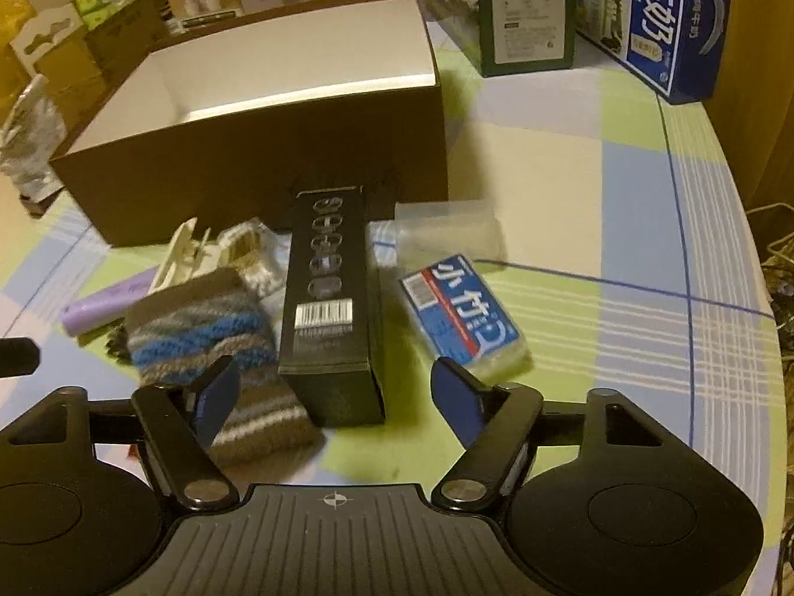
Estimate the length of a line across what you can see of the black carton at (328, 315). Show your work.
True size ≈ 14.5 cm
Edge pixels: (324, 190), (333, 426)
Size in the image = sqrt((333 - 324)^2 + (426 - 190)^2) = 236 px
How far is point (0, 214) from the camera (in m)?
1.155
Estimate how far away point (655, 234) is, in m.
0.285
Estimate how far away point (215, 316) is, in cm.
28.2
